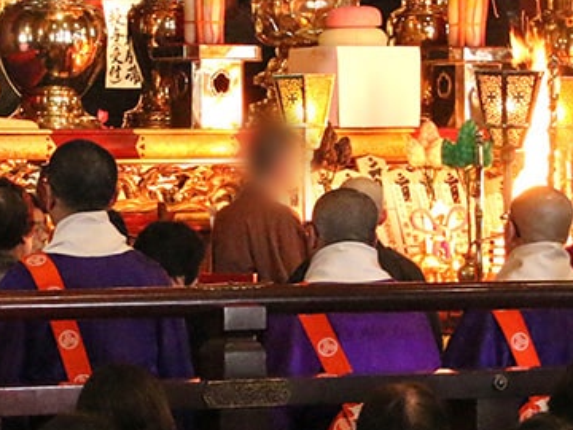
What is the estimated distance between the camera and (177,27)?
2208 cm

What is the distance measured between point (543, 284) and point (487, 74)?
7.13 m

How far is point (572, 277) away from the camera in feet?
41.5

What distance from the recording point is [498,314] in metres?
11.6

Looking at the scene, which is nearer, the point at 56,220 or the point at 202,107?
the point at 56,220

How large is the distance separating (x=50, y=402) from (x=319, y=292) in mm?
706

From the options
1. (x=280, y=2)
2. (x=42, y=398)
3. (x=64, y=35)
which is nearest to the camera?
(x=42, y=398)

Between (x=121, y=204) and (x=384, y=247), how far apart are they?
5.46 meters

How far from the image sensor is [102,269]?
1142 centimetres

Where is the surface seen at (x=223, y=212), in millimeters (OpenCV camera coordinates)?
(-203, -8, 15263)

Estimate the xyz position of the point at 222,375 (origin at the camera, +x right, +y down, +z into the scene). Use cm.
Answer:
(-14, 35, 1036)

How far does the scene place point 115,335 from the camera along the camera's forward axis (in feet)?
36.7

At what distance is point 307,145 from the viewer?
18238 mm

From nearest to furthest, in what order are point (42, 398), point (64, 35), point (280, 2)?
1. point (42, 398)
2. point (64, 35)
3. point (280, 2)

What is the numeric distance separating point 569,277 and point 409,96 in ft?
22.3

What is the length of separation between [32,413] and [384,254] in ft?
11.6

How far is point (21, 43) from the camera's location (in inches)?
730

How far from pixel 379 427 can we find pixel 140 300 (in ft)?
4.78

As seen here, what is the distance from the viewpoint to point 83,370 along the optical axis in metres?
11.1

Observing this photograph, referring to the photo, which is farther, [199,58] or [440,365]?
[199,58]

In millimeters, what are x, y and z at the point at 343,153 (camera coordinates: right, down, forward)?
(222, -241, 18565)

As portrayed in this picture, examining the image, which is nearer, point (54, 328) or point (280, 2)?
point (54, 328)

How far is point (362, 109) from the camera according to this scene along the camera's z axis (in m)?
18.9
